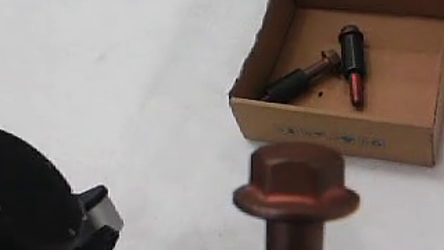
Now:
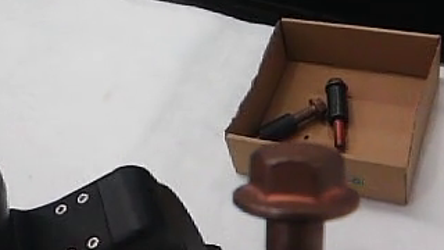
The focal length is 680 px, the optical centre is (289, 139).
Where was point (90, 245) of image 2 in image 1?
moved
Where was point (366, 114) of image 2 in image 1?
[386, 65]
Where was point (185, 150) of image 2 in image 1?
[187, 115]
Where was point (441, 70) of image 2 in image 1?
out of view
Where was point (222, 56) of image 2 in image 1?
[224, 6]
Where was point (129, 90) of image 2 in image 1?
[125, 50]
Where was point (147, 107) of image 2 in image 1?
[145, 68]
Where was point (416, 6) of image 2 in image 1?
out of view
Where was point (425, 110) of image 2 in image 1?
out of view
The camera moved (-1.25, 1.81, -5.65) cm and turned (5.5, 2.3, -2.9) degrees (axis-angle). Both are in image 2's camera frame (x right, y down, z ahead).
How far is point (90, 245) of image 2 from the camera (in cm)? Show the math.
In image 1: it moved, so can't triangulate
Depth ≈ 28.5 cm
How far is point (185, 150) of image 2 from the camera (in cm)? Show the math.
In image 1: (187, 115)
Lens distortion: small
With the camera's turn undone = (187, 115) rotated by (-5.5, -2.3, 2.9) degrees = (158, 175)
Shift in x = 158 - 185 = -27 px
Pixels from centre = 158 - 289 = -131 px
Depth = (focal length · move right - pixels from centre · move ahead) / shift = (680 · (-1.25) - (-131) · (-5.65)) / (-27) = (-850 - 740.15) / (-27) = -1590.15 / (-27) = 58.9 cm
